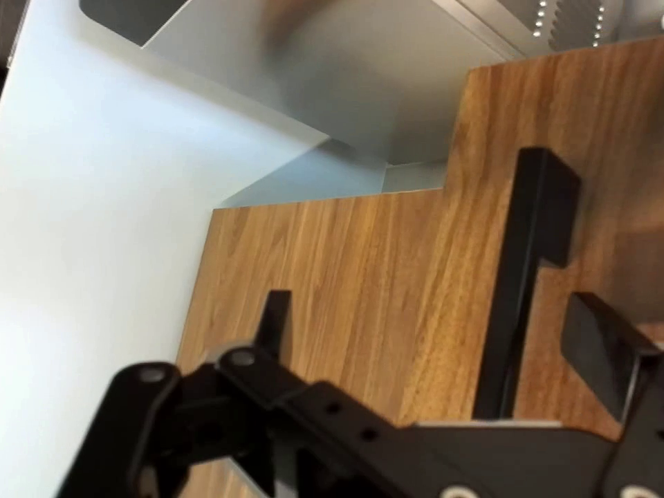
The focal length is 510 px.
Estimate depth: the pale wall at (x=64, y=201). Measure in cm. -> Close to 71.5 centimetres.
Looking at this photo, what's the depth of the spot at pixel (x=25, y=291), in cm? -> Looks like 69.5 centimetres.
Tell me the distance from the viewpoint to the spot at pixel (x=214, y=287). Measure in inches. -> Depth: 29.1 inches.
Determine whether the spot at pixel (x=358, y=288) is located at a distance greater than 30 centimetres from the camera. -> yes
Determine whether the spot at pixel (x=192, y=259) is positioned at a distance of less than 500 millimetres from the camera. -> no
